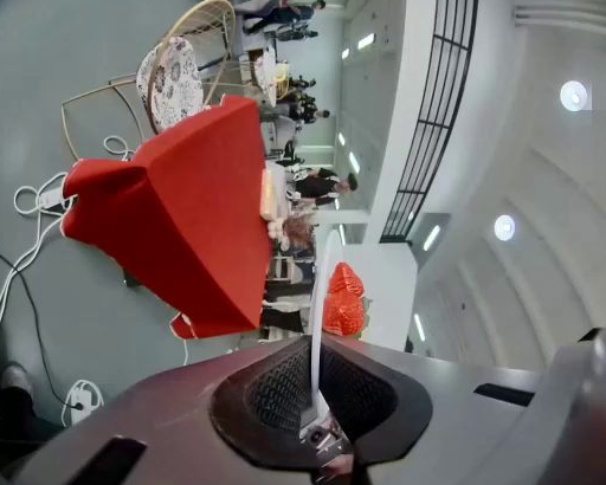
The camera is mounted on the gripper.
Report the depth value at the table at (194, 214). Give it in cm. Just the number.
31.9
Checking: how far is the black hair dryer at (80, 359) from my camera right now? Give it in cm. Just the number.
not in frame
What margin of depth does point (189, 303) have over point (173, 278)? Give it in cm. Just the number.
10.1
